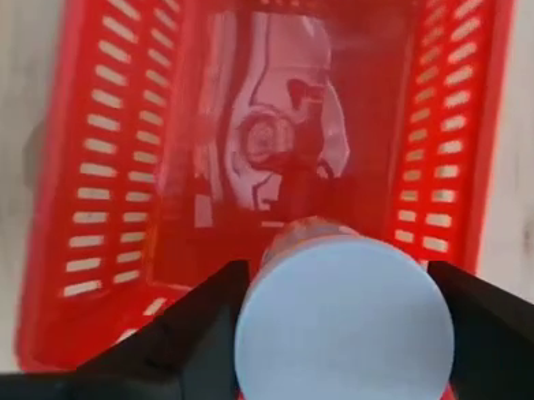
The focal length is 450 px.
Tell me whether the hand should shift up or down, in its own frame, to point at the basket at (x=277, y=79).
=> up
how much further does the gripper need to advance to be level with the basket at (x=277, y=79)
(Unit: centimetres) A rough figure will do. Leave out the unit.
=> 8
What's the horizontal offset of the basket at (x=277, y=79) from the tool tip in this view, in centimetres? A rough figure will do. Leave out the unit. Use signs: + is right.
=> -2
